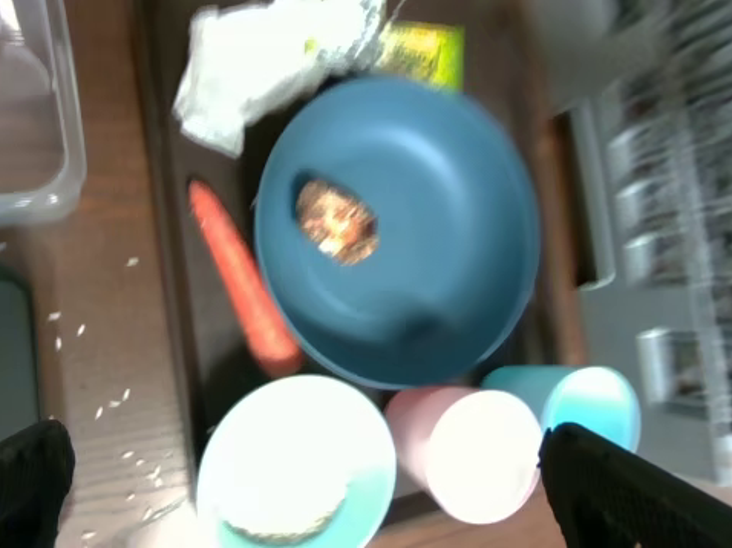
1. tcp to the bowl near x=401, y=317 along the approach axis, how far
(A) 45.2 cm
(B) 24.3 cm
B
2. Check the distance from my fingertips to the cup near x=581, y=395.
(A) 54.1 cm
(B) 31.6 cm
B
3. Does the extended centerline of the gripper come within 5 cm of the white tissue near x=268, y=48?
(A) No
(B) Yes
A
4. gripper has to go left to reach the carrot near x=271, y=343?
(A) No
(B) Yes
B
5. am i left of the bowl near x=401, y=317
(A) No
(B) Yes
B
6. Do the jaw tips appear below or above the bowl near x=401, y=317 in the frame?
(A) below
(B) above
A
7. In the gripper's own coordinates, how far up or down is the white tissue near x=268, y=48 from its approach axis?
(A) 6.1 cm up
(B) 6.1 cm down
A
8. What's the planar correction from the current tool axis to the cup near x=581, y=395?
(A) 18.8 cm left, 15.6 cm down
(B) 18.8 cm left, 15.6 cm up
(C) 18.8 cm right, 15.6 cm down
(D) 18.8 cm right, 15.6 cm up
C
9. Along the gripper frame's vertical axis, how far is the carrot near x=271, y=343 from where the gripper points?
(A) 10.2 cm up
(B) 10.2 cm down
B
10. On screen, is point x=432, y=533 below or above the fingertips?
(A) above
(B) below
B
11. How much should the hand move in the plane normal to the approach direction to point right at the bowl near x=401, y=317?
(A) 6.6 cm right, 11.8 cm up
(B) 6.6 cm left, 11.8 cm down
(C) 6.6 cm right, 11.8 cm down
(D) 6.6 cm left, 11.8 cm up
C
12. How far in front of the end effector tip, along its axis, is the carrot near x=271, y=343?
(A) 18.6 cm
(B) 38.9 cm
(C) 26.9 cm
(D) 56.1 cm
A
